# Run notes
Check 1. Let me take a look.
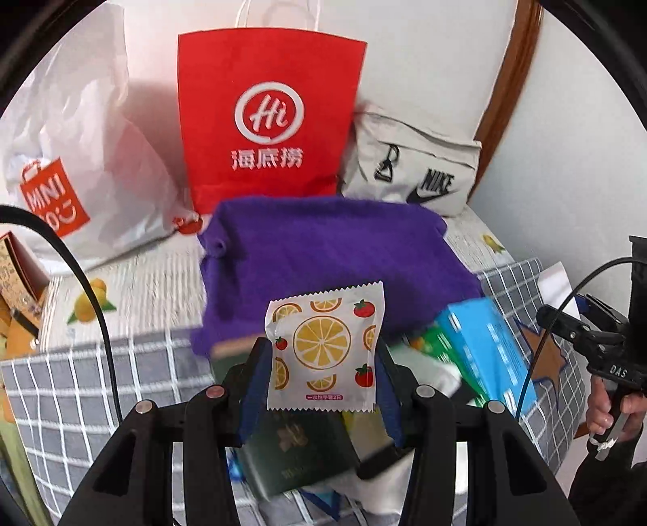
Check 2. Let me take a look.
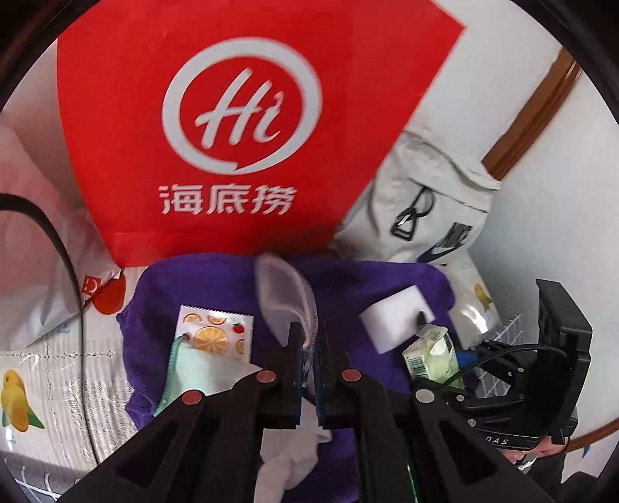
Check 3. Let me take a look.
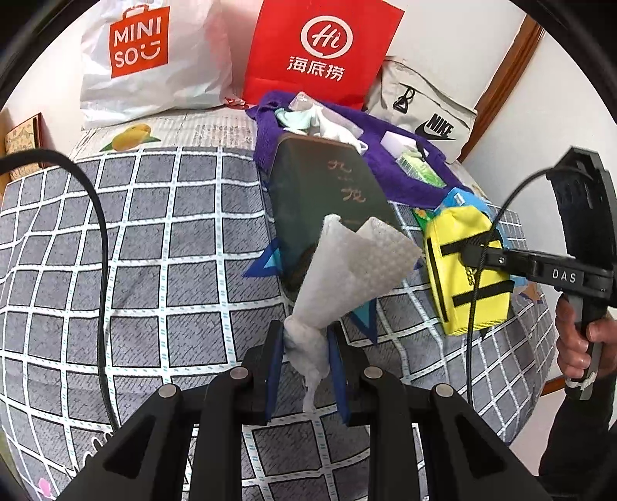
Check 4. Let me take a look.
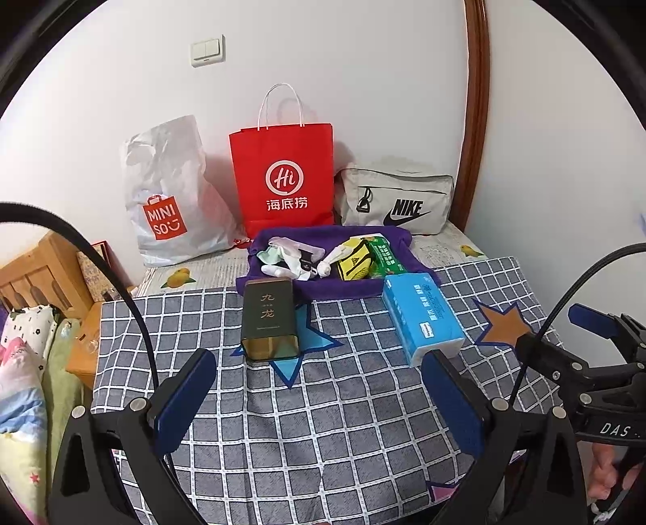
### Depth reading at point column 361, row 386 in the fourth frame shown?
About 0.320 m

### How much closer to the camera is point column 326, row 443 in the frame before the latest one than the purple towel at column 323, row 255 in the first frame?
0.216 m

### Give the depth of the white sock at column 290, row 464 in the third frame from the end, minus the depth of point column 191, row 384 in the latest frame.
0.047 m

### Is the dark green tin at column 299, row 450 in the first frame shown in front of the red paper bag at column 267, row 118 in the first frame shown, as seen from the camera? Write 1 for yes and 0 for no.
1

